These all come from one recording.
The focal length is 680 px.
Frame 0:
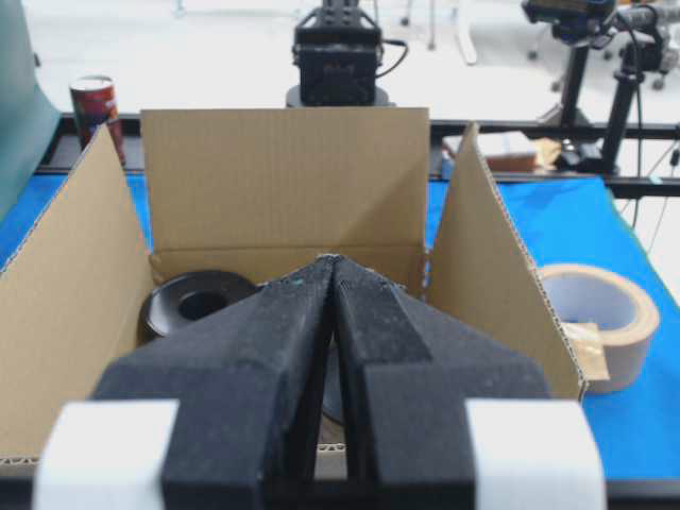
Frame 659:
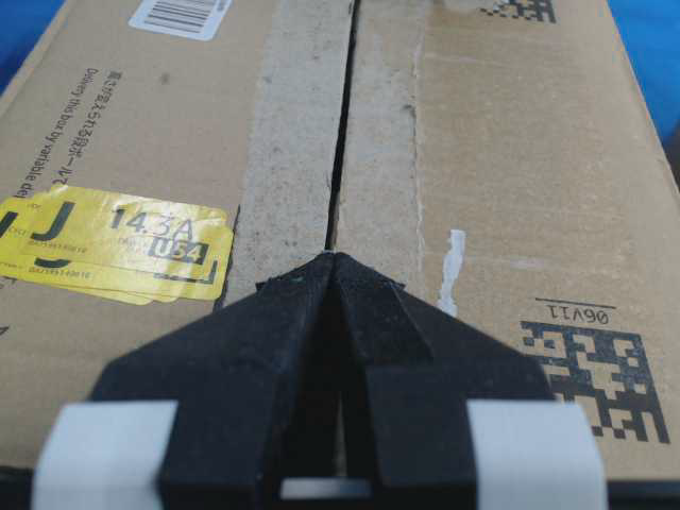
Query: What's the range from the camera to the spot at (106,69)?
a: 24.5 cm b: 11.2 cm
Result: a
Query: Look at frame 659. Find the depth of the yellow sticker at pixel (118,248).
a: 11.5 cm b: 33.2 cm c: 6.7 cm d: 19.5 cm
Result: d
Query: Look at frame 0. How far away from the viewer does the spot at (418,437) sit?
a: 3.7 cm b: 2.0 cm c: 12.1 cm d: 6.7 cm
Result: d
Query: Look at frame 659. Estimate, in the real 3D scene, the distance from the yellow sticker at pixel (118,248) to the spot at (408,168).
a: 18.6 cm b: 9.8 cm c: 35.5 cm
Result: b
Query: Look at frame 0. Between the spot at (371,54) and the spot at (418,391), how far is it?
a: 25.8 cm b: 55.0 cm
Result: b
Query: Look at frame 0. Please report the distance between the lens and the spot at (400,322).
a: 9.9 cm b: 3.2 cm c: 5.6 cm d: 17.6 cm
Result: a
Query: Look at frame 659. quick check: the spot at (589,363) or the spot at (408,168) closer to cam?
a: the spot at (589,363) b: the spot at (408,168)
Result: a
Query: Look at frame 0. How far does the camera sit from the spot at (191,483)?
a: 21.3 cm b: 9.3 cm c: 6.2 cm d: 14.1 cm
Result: c
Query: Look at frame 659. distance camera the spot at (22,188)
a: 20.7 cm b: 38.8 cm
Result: a
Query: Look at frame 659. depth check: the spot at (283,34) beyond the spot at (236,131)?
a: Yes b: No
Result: a
